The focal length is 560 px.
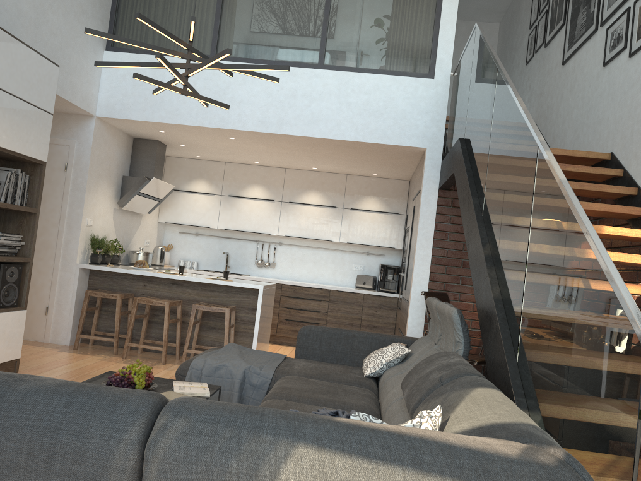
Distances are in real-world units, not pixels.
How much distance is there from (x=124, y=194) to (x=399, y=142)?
3309 millimetres

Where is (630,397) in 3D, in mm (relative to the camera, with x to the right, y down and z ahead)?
(758, 385, 1367)

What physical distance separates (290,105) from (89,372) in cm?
314

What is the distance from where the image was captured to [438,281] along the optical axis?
5.50 meters

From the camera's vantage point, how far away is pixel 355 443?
1.30 meters

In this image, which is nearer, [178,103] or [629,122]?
[629,122]

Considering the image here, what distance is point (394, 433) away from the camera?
1328 millimetres

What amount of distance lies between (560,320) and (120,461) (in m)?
1.44

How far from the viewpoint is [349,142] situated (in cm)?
575

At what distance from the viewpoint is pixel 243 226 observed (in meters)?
7.80

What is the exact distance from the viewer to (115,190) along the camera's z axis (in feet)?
21.4

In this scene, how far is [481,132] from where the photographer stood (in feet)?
12.4

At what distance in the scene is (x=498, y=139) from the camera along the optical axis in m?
3.21

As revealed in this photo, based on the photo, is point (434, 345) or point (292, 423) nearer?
point (292, 423)

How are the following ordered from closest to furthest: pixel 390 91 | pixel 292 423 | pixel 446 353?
1. pixel 292 423
2. pixel 446 353
3. pixel 390 91

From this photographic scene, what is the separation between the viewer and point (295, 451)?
4.21ft

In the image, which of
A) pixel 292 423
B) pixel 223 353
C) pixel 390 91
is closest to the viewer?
pixel 292 423

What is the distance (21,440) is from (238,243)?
6836 millimetres

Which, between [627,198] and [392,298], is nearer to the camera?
[627,198]

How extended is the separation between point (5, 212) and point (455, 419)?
4.09 m

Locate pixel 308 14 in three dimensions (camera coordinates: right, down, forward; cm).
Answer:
(-13, -233, 579)

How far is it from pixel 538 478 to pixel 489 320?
1.54 meters

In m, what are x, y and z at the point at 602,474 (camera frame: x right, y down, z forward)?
(0.74, 0.62, 1.47)
